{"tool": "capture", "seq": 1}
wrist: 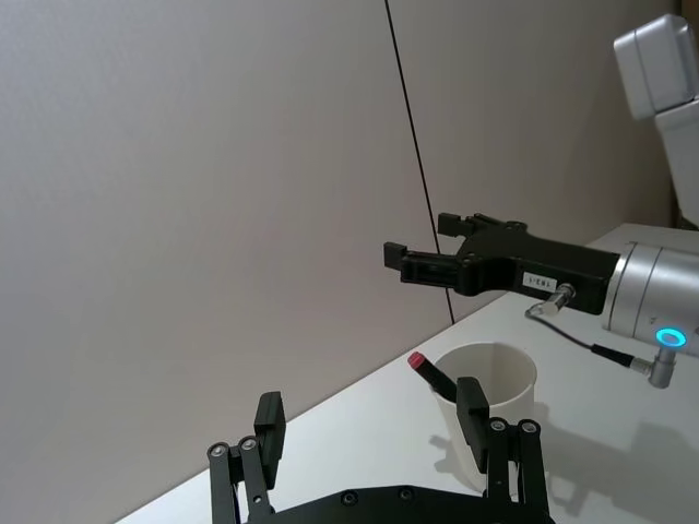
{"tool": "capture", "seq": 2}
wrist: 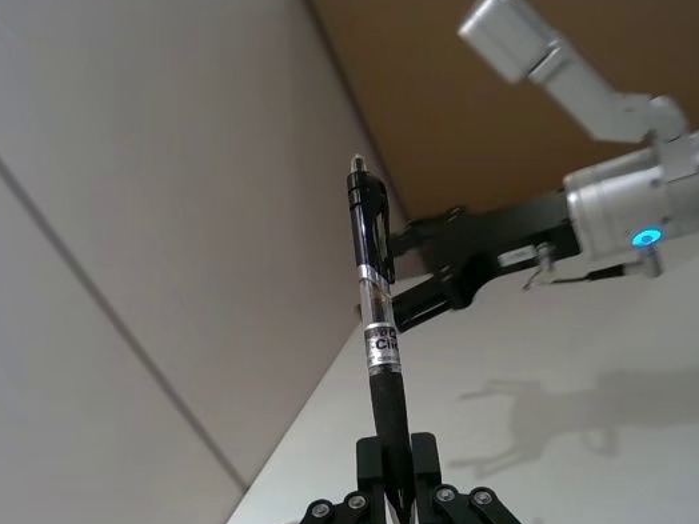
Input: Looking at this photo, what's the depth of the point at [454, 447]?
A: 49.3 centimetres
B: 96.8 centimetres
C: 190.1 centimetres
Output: A
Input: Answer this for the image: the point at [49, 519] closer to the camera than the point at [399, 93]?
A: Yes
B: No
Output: A
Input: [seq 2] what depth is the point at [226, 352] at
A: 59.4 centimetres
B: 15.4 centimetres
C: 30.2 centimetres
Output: A
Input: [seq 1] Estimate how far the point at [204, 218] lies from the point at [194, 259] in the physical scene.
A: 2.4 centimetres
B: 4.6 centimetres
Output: B
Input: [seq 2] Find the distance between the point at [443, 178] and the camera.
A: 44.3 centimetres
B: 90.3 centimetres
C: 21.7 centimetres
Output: B
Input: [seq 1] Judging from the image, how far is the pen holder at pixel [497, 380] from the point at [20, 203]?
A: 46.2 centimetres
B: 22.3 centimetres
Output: A
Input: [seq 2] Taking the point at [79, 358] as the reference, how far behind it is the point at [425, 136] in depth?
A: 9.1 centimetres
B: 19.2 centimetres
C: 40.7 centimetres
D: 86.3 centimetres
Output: C
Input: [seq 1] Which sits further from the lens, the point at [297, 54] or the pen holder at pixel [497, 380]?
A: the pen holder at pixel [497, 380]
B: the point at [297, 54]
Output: B
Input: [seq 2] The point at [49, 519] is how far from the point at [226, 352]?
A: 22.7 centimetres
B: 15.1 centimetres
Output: A
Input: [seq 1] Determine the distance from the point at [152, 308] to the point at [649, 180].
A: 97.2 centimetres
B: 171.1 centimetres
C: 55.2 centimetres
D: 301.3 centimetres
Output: A
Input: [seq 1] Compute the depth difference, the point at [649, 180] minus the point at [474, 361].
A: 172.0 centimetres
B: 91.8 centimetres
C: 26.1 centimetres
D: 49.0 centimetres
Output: D
